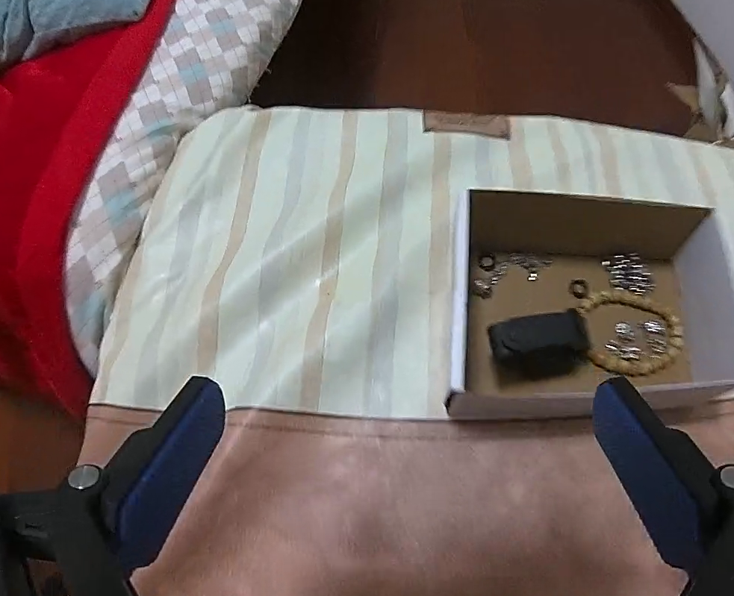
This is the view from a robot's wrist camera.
**Question:** checking depth order, the spot at pixel (275, 9) or the spot at pixel (141, 77) nearer the camera?
**Answer:** The spot at pixel (141, 77)

**Question:** Camera-to-spot at pixel (53, 147) range?
**Answer:** 33.3 cm

**Question:** Compute the depth of the spot at pixel (550, 482) in camera coordinates.
**Answer:** 25.1 cm

**Question:** which one is more distant the spot at pixel (40, 106) or the spot at pixel (443, 363)
**Answer:** The spot at pixel (40, 106)

**Question:** How far is the spot at pixel (141, 77) from the spot at pixel (399, 28)?
**Answer:** 95.0 cm

